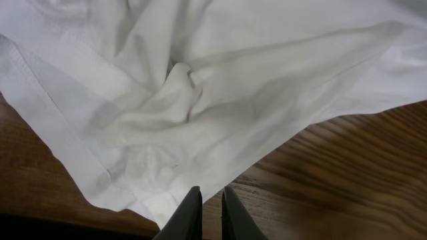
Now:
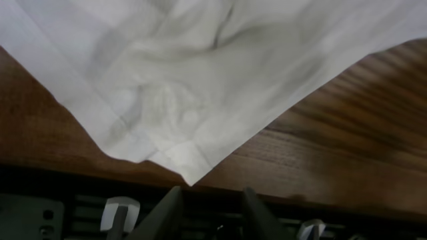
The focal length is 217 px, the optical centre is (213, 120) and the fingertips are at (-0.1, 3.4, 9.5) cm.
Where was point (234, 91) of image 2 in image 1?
[203, 153]
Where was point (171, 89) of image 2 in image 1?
[152, 149]
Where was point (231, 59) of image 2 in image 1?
[202, 127]
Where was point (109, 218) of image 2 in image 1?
out of view
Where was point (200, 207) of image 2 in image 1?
out of view
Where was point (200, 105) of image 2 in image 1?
[175, 163]
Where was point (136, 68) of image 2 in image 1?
[124, 133]
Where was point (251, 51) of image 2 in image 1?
[217, 122]
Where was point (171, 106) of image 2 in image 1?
[151, 163]
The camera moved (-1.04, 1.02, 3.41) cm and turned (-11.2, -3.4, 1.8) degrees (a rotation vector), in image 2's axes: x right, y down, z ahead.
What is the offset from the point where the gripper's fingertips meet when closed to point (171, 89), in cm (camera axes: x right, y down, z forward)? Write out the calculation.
Same point in image 1: (152, 149)
Lens distortion: small
With the camera's turn undone = (152, 149) rotated by (11.2, 3.4, -1.8) degrees = (166, 108)
Shift in y = 108 - 89 = 19 px
Pixels from centre = 108 - 120 = -12 px
Depth = (focal length * move down - pixels from centre * move ahead) / shift = (217 * 1.02 - (-12) * 3.41) / 19 = (221.34 - (-40.92)) / 19 = 262.26 / 19 = 13.8 cm
Right of the camera = (x - centre x) * depth / focal length = (171 - 213) * 13.8 / 217 = -2.7 cm
Down from the camera = (y - centre y) * depth / focal length = (89 - 120) * 13.8 / 217 = -2.0 cm
Offset = (right, down, depth) - fingertips = (-2.7, -2.0, 13.8) - (-0.1, 3.4, 9.5) = (-2.6, -5.4, 4.3) cm
Is that point where the fingertips would close? no
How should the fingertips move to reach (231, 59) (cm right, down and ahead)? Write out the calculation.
Same point in image 1: (202, 127)
Lens distortion: small
With the camera's turn undone = (202, 127) rotated by (11.2, 3.4, -1.8) degrees = (214, 84)
Shift in y = 84 - 59 = 25 px
Pixels from centre = 84 - 120 = -36 px
Depth = (focal length * move down - pixels from centre * move ahead) / shift = (217 * 1.02 - (-36) * 3.41) / 25 = (221.34 - (-122.76)) / 25 = 344.1 / 25 = 13.8 cm
Right of the camera = (x - centre x) * depth / focal length = (231 - 213) * 13.8 / 217 = 1.1 cm
Down from the camera = (y - centre y) * depth / focal length = (59 - 120) * 13.8 / 217 = -3.9 cm
Offset = (right, down, depth) - fingertips = (1.1, -3.9, 13.8) - (-0.1, 3.4, 9.5) = (1.2, -7.3, 4.3) cm
Is that point where the fingertips would close? no
